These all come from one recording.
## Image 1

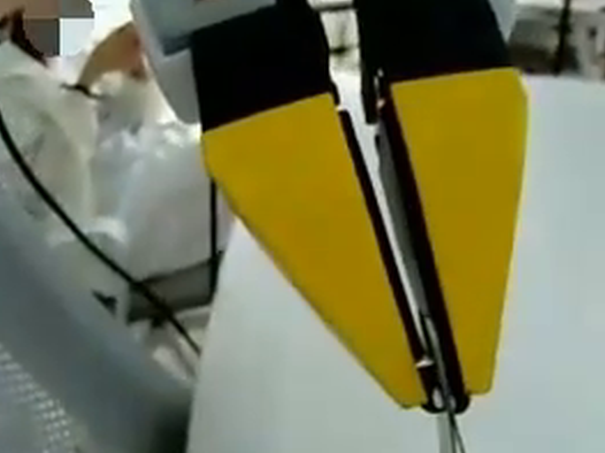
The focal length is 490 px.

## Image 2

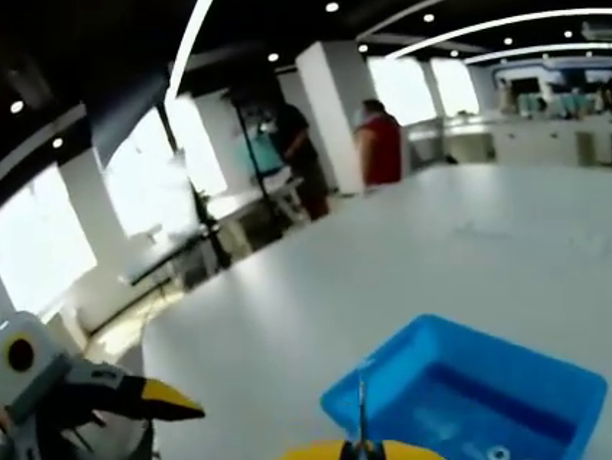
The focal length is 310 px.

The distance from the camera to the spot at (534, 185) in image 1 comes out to 35.2 cm.
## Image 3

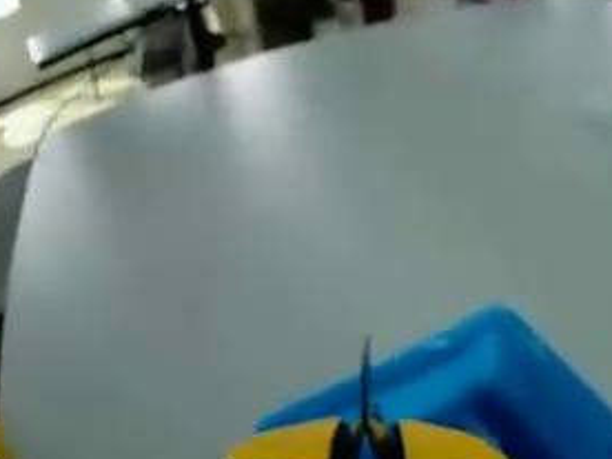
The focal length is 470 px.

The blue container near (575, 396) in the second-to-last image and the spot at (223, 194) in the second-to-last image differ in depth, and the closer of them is the blue container near (575, 396) in the second-to-last image.
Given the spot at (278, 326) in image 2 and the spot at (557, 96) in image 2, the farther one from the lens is the spot at (557, 96) in image 2.
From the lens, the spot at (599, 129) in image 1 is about 45.0 cm away.
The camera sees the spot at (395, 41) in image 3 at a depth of 68.0 cm.
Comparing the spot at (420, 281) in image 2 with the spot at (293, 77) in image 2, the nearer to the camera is the spot at (420, 281) in image 2.
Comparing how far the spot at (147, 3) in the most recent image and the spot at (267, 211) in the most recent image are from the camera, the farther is the spot at (147, 3) in the most recent image.
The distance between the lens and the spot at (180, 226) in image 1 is 83.8 cm.
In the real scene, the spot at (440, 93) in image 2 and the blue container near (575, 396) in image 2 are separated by 579.6 cm, point to point.
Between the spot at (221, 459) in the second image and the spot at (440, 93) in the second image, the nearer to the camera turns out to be the spot at (221, 459) in the second image.
